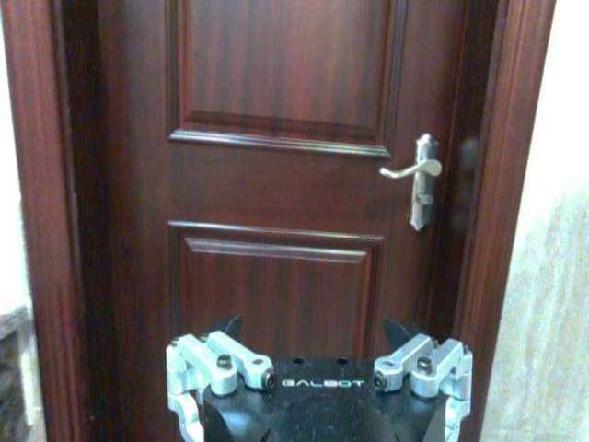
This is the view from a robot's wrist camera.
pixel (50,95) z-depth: 50.5cm
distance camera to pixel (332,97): 61.0cm
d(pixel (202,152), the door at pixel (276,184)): 16.1cm
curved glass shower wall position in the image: Not in the image
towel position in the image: Not found
